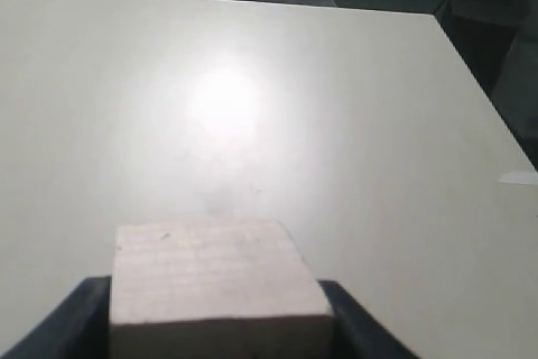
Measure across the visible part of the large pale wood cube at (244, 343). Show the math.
Physical span: about 3.9 cm
Endpoints: (111, 343), (328, 343)
Span in pixels = 328 - 111 = 217 px
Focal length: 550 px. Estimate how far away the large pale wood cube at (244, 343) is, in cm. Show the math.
Depth = focal length * physical span / span in pixels = 550 * 3.9 / 217 = 9.9 cm
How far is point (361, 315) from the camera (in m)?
0.100
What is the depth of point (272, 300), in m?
0.103
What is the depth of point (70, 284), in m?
0.392
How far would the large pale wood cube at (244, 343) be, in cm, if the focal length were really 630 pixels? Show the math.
Depth = focal length * physical span / span in pixels = 630 * 3.9 / 217 = 11.3 cm
